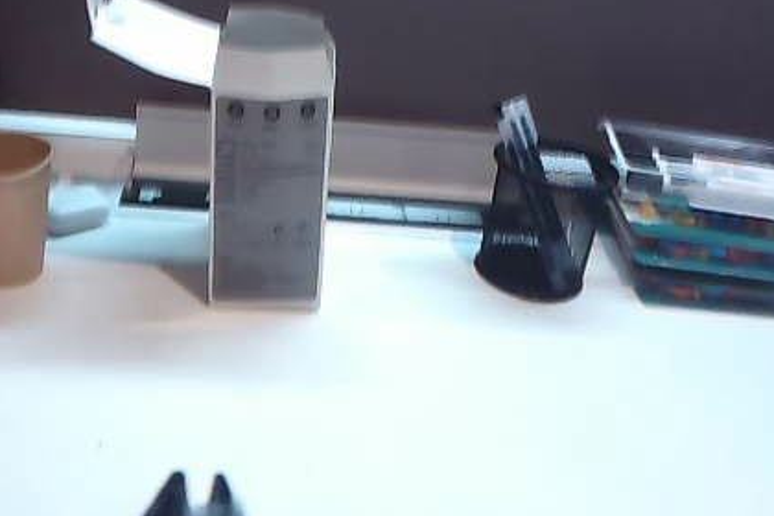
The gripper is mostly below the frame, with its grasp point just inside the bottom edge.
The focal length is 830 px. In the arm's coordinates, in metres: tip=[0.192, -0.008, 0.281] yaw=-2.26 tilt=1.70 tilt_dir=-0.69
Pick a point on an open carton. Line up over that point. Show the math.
Open carton: pixel (271, 155)
Spot straight below the gripper: below the picture
Offset right in the picture ≈ 0.010 m
Offset up in the picture ≈ 0.430 m
Picture right, in the arm's axes = (cos(yaw), sin(yaw)) = (cos(-2.26), sin(-2.26)) = (-0.636, -0.772)
Picture up, in the arm's axes = (-sin(yaw), cos(yaw)) = (0.772, -0.636)
Move = offset right · picture right + offset up · picture up = 0.010 · (-0.636, -0.772) + 0.430 · (0.772, -0.636) = (0.326, -0.281) m
Goal = tip + move = (0.192, -0.008) + (0.326, -0.281) = (0.518, -0.289) m
Length of the move = √(0.326² + (-0.281)²) = 0.430 m
Lined up already (within 0.02 m)? 0.430 ≥ 0.02, so no
